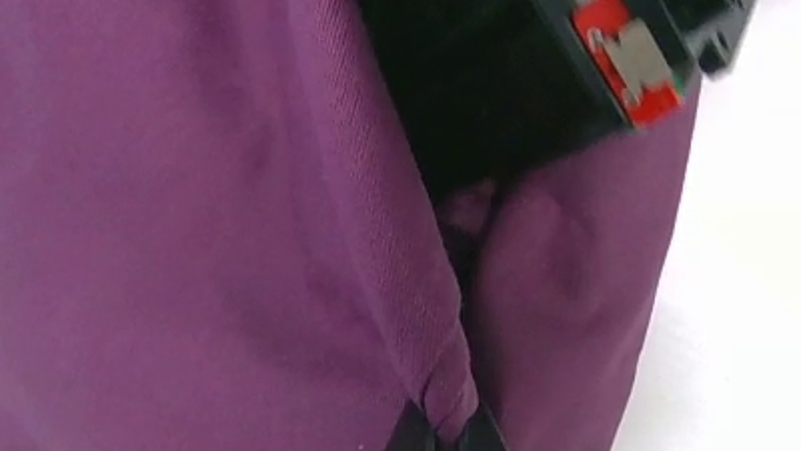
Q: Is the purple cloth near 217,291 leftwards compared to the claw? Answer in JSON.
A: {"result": true}
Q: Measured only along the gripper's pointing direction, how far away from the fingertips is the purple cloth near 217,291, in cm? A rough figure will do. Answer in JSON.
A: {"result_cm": 3}
